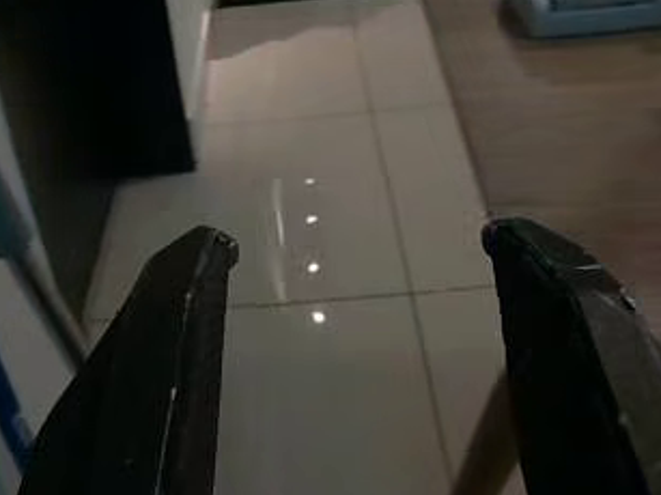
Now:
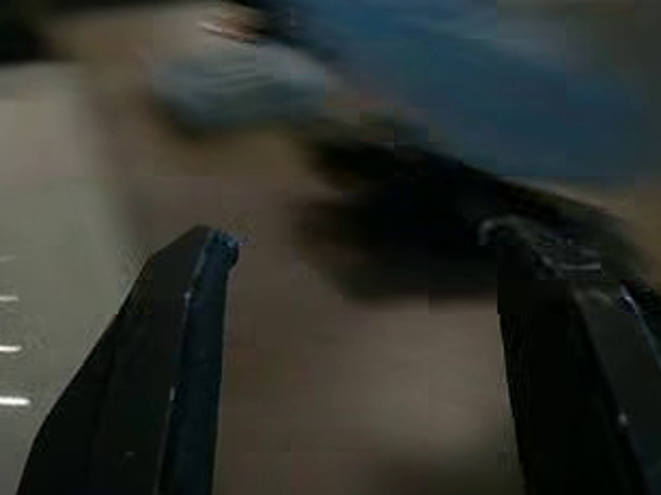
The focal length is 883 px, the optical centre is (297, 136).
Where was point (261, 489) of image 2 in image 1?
hidden
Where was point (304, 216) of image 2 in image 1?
[657, 131]
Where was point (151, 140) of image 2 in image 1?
[491, 46]
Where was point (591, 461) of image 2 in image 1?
on the gripper
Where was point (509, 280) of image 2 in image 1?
on the gripper
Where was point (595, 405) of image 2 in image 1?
on the gripper
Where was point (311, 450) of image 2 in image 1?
hidden
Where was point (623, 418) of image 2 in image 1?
on the gripper
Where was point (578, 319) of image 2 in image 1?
on the gripper
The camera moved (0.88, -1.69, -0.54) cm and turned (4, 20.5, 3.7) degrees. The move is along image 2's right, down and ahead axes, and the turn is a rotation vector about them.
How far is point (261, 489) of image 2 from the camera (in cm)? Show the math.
Match in image 1: hidden, so can't triangulate
Depth by eye ≈ 25.0 cm
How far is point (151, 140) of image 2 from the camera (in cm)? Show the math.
Match in image 1: (491, 46)
Lens distortion: small
Without the rotation = (491, 46) rotated by (-4, -20.5, -3.7) degrees = (167, 107)
Parallax in y = 107 - 140 = -33 px
Pixels from centre = 107 - 136 = -29 px
Depth = (focal length · move down - pixels from centre · move ahead) / parallax = (883 · (-1.69) - (-29) · (-0.54)) / (-33) = (-1492.27 - 15.66) / (-33) = -1507.93 / (-33) = 45.7 cm
